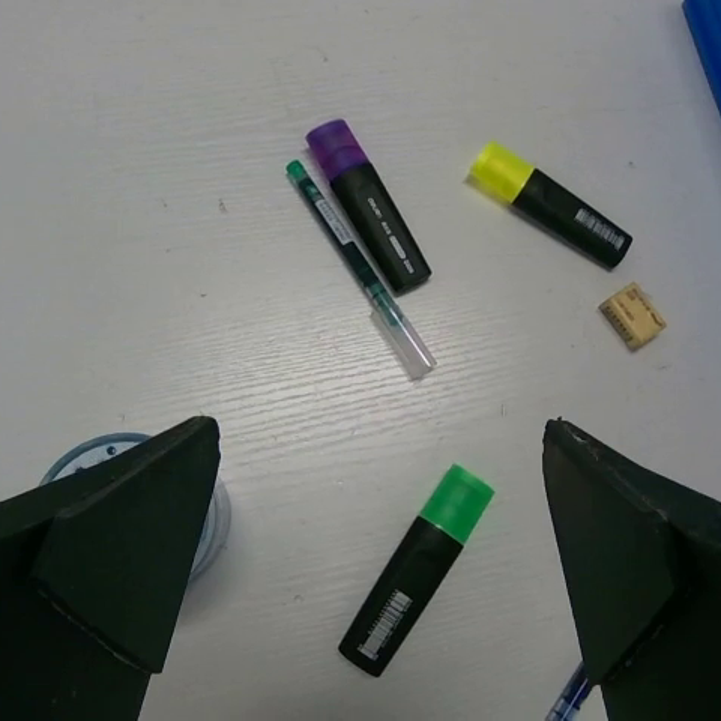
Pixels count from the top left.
> At what distance from the camera does the purple-capped highlighter appear?
[A] 32.5 cm [B] 111.8 cm [C] 49.1 cm [D] 74.1 cm
A
> I'm curious how wide the purple-capped highlighter is.
[A] 2.5 cm [B] 4.7 cm
A
> What would the purple-capped highlighter measure tip to tip?
[A] 2.8 cm [B] 1.5 cm [C] 10.4 cm [D] 5.4 cm
C
